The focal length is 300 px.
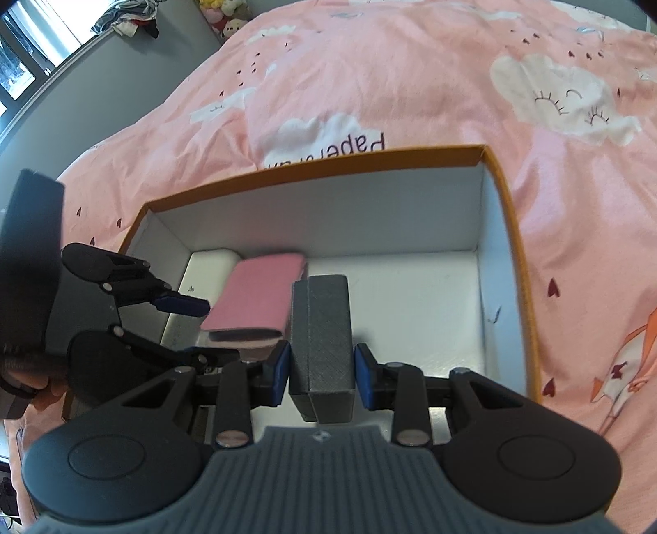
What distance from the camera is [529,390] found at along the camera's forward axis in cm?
10.2

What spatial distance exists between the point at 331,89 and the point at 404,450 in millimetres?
353

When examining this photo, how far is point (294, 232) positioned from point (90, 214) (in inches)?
15.00

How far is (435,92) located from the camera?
0.26 meters

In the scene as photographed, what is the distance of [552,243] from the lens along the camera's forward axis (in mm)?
186

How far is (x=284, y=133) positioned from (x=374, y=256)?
186mm

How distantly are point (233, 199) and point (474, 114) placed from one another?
24.5 centimetres

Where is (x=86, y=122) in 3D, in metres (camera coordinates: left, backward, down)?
(1.079, -0.960, -0.722)

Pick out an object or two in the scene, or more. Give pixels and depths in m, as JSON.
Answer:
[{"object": "grey textured case", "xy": [324, 341], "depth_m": 0.135}]

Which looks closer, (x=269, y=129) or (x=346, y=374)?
(x=346, y=374)

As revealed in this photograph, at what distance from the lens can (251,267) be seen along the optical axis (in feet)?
0.95

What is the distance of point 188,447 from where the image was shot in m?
0.05

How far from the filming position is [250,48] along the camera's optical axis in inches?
23.86

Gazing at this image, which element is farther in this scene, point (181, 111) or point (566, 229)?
point (181, 111)

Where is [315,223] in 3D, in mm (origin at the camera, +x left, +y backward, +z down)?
(5, -250, -47)

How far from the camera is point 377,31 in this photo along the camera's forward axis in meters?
0.29

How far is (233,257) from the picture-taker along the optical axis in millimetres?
308

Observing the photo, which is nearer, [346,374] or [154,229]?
[346,374]
